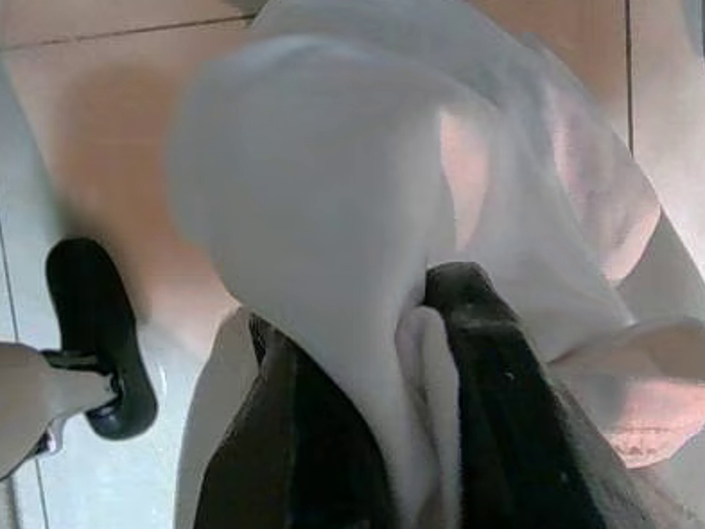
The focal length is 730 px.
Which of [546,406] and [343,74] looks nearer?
[546,406]

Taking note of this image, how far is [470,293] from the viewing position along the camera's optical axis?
77mm

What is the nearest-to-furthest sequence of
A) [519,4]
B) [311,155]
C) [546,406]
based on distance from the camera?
[546,406], [311,155], [519,4]

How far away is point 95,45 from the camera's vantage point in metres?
0.631

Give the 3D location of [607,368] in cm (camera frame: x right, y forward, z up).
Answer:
(3.4, 9.7, -1.4)

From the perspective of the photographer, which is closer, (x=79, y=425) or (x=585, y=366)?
(x=585, y=366)

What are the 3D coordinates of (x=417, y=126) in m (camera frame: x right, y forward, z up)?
(0.008, 0.089, 0.017)

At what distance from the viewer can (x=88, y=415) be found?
64.5cm

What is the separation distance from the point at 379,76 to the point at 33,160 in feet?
2.063

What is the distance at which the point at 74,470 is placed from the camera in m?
0.689

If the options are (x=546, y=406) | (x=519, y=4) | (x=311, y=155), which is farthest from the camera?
(x=519, y=4)

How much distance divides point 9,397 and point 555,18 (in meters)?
0.494

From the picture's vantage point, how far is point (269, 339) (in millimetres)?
70

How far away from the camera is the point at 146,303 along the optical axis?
0.657 metres

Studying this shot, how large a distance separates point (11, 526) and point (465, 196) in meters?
0.743

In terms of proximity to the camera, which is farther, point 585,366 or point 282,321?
point 585,366

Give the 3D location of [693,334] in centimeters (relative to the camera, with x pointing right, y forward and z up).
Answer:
(4.6, 10.0, -0.9)

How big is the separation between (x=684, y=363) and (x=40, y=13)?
652mm

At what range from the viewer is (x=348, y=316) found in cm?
7.0

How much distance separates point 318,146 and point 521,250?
4.8cm

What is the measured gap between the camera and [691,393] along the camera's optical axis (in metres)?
0.094

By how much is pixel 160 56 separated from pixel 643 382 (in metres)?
0.600

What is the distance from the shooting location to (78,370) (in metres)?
0.595
